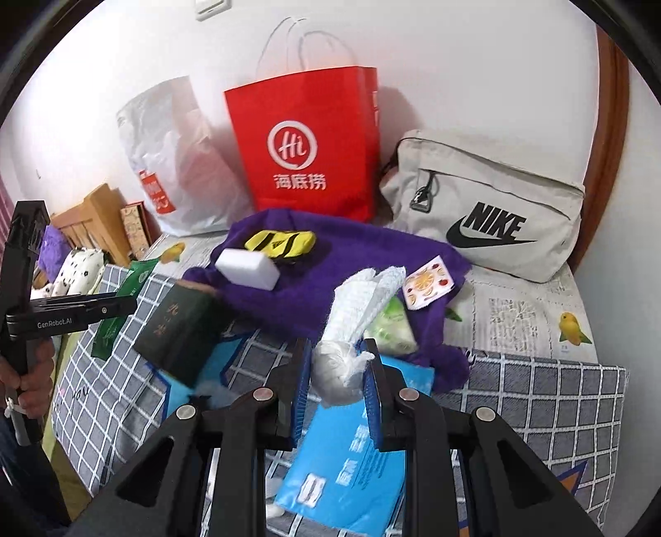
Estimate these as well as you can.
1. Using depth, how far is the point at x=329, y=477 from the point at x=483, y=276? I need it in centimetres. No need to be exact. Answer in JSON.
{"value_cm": 33}
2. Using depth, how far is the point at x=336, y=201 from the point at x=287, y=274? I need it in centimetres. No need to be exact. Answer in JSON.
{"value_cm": 15}
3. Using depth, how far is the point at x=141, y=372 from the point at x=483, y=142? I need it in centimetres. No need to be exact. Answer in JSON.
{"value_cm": 61}
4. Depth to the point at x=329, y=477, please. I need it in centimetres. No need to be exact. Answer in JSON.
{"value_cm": 15}
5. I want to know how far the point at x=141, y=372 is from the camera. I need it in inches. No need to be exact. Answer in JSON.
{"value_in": 11}
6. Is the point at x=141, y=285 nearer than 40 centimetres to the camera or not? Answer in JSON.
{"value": true}
